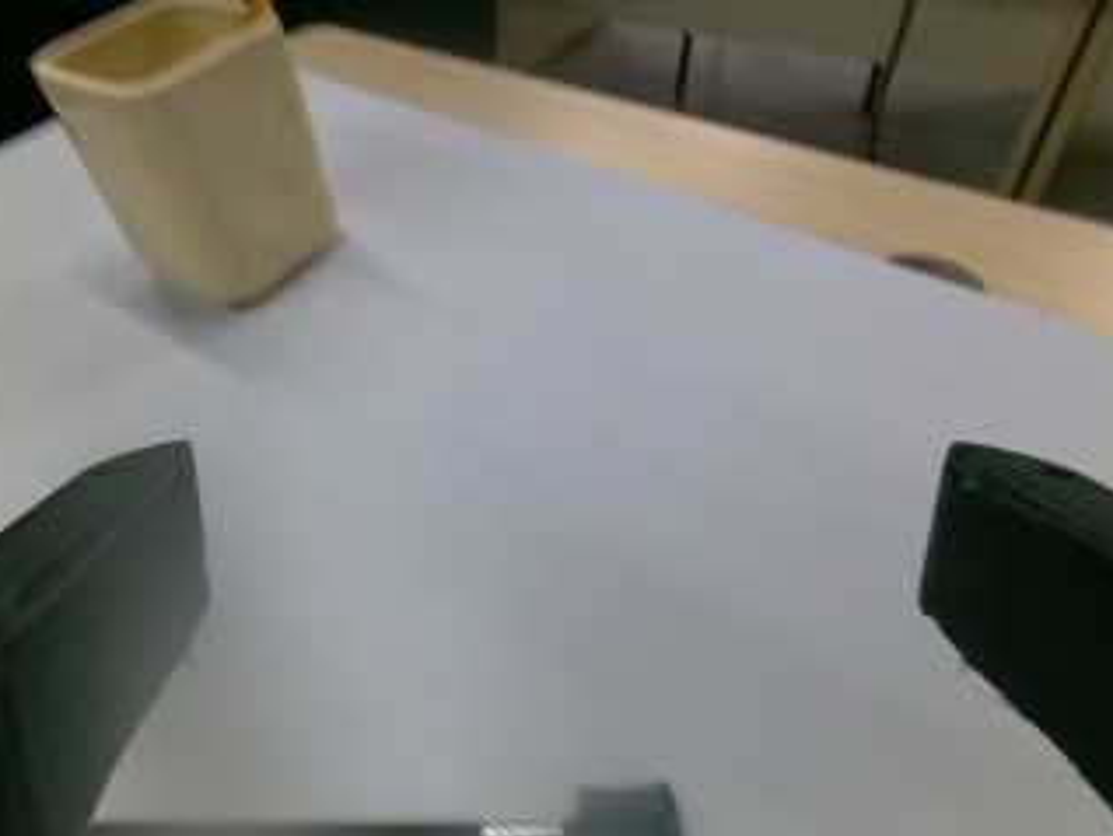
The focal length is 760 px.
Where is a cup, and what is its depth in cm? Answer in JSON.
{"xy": [197, 148], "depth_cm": 30.0}
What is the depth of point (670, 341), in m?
0.31
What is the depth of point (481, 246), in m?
0.37
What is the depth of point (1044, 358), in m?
0.28
